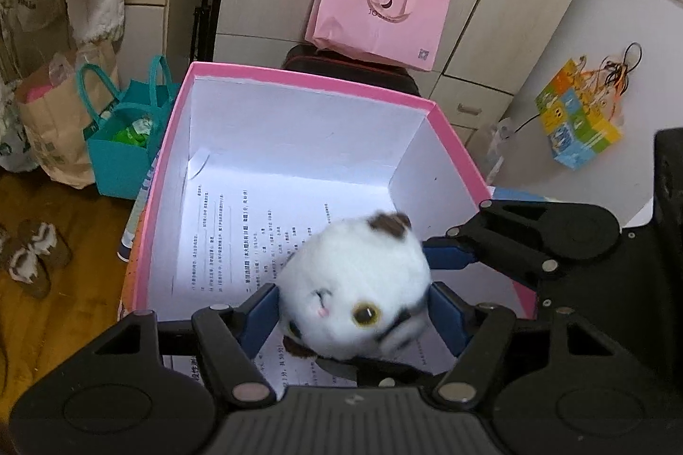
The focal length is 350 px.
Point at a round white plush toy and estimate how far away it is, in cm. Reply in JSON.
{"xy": [355, 283], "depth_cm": 13.1}
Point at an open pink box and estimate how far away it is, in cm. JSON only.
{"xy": [301, 80], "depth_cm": 25.4}
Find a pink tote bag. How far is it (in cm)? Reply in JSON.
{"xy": [381, 9], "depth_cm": 73.7}
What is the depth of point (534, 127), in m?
1.090
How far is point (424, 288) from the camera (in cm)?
14.2
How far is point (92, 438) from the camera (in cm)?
3.5
